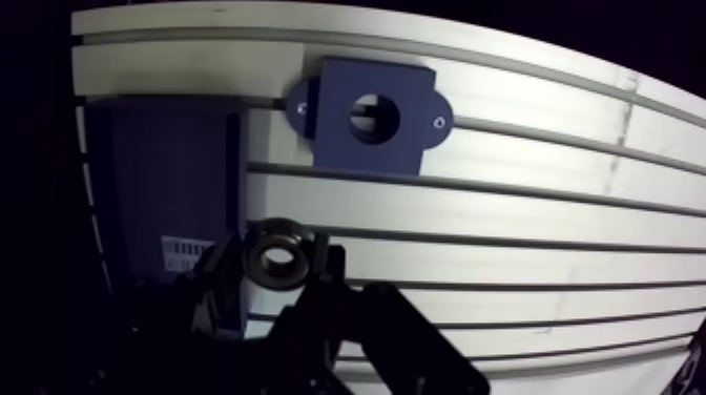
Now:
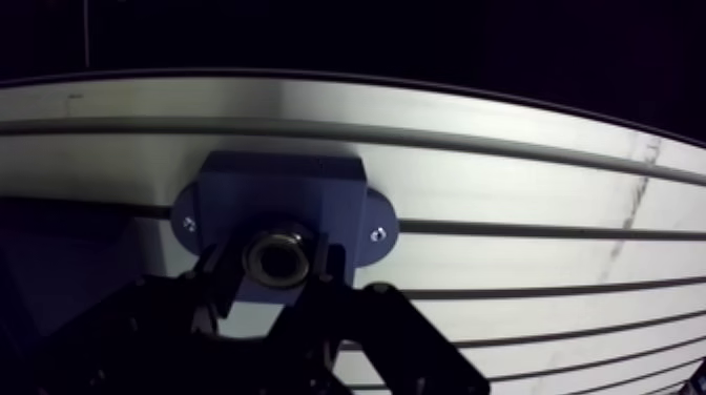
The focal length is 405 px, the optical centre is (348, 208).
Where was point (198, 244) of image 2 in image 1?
[306, 126]
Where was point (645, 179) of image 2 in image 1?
[629, 104]
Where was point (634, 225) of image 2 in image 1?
[626, 143]
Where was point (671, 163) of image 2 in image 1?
[650, 95]
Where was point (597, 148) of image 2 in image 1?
[589, 75]
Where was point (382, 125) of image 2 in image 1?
[442, 45]
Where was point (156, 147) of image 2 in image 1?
[280, 51]
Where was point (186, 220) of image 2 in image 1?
[300, 105]
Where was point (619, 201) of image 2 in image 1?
[611, 120]
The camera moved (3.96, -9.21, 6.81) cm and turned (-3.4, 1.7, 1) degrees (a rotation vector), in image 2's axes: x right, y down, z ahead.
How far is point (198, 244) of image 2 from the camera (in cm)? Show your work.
Same point in image 1: (306, 126)
Lens distortion: too large to triangulate
Depth by eye: about 20.0 cm
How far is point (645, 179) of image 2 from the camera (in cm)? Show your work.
Same point in image 1: (629, 104)
Lens distortion: too large to triangulate
Depth by eye: about 21.4 cm
